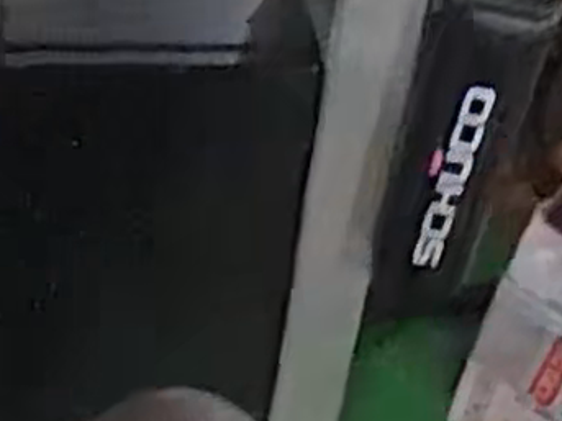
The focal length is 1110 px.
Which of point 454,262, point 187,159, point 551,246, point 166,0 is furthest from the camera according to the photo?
point 454,262

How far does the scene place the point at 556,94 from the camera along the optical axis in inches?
70.86

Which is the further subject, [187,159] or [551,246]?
[551,246]

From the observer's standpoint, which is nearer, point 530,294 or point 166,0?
point 166,0

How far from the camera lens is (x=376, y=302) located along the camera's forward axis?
4.931ft

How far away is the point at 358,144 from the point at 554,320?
57.6 cm

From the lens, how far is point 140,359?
89.3cm

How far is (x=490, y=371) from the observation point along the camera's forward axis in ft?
4.663

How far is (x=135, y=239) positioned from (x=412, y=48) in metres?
0.255

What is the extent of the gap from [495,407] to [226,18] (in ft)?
2.834

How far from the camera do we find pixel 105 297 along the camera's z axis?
0.867 meters

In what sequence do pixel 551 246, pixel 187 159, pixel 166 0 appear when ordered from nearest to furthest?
1. pixel 166 0
2. pixel 187 159
3. pixel 551 246

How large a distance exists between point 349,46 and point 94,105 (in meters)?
0.179

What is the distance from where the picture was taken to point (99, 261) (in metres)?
0.850

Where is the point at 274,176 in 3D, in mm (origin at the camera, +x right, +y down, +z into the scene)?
(-5, -25, 827)

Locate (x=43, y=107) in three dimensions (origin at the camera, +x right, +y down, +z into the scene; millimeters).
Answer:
(-165, -72, 763)

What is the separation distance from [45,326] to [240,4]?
31.1 centimetres

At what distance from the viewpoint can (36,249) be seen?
83.7 centimetres

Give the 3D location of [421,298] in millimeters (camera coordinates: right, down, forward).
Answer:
(189, 120, 1520)

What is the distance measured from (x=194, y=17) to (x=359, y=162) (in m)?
0.188

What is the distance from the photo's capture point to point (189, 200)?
831 millimetres

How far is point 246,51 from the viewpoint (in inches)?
29.68
